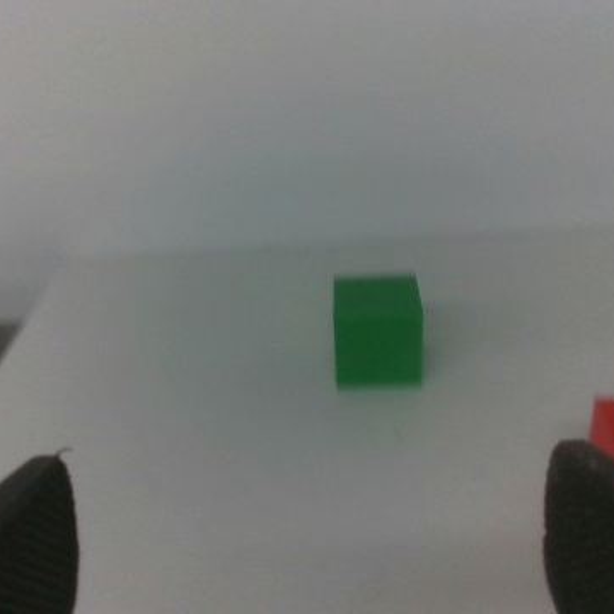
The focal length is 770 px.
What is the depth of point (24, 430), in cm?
44.9
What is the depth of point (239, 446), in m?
0.426
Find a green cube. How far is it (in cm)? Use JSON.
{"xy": [377, 301], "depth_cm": 45.4}
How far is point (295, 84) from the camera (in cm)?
58.9
